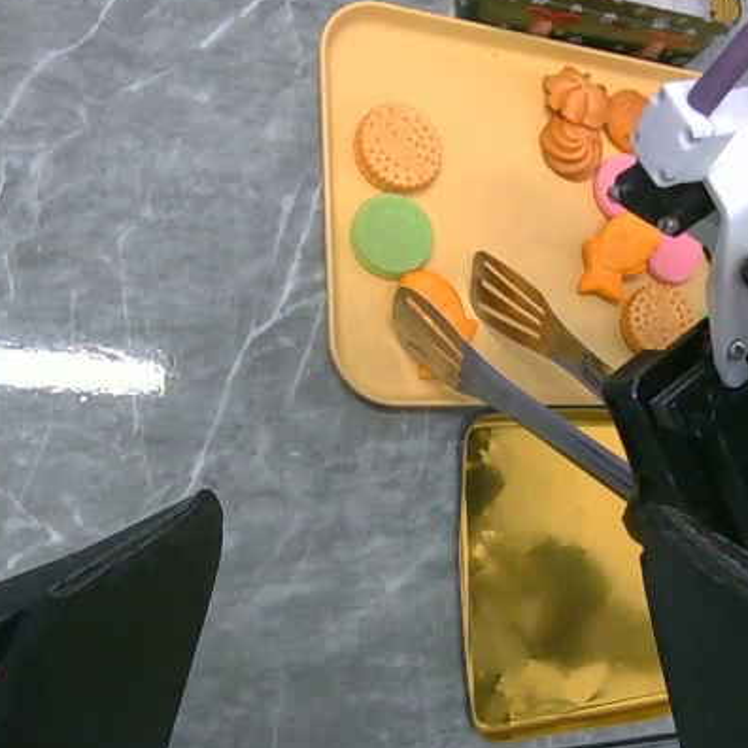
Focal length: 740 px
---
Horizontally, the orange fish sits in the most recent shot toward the right.
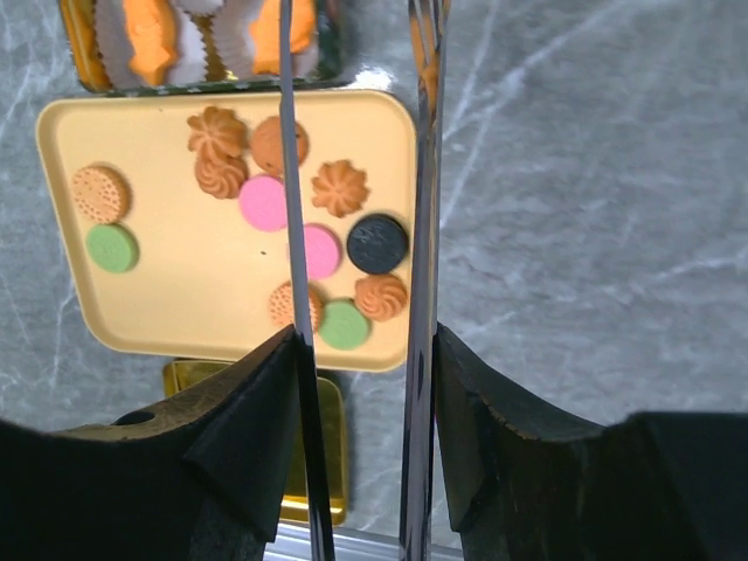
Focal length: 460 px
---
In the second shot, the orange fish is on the left.
